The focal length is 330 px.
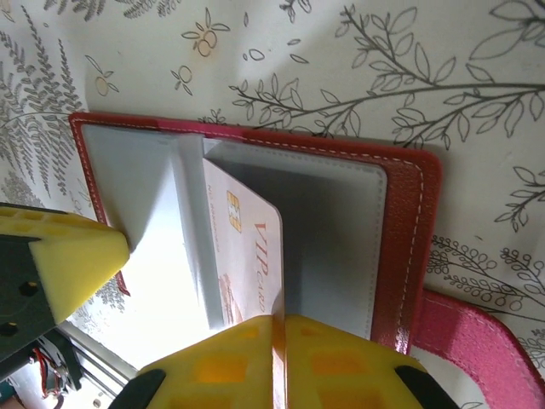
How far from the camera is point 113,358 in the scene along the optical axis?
271 mm

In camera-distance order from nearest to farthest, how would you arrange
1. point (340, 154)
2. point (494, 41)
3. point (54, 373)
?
point (494, 41), point (340, 154), point (54, 373)

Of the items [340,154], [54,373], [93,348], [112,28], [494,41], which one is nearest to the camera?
[494,41]

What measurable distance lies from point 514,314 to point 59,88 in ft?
0.662

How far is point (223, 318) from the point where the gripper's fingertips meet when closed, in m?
0.057

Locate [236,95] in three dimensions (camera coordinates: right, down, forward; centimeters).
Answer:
(-1.2, -3.4, 10.5)

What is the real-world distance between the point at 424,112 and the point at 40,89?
18.7 cm

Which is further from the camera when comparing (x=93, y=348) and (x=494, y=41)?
(x=93, y=348)

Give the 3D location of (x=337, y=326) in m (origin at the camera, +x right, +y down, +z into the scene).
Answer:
(0.021, 0.041, 0.111)

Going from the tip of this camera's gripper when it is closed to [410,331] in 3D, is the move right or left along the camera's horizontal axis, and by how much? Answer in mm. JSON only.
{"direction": "right", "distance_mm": 39}

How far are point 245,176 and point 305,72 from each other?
38 mm

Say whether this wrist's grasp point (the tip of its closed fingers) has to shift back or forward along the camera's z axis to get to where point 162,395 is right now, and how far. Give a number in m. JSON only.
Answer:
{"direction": "back", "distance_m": 0.038}

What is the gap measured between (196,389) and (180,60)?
10.0 centimetres

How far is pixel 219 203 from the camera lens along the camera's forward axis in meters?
0.117

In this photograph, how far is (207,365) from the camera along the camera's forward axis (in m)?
0.069

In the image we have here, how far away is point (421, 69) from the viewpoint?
7.5 centimetres

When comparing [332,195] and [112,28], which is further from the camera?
[112,28]

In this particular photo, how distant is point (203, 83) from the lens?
111 mm

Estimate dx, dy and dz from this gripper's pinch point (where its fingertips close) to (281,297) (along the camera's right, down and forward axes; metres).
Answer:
(0.001, -0.010, -0.002)

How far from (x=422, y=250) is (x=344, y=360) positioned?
0.118ft

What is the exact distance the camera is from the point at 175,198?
12.7 cm

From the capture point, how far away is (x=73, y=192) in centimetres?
19.5

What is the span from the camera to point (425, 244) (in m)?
0.086

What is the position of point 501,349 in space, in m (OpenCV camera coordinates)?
(0.060, 0.038, 0.087)

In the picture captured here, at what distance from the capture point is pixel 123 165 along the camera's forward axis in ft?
0.456

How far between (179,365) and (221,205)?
0.059 meters

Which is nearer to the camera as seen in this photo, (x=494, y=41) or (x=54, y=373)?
(x=494, y=41)
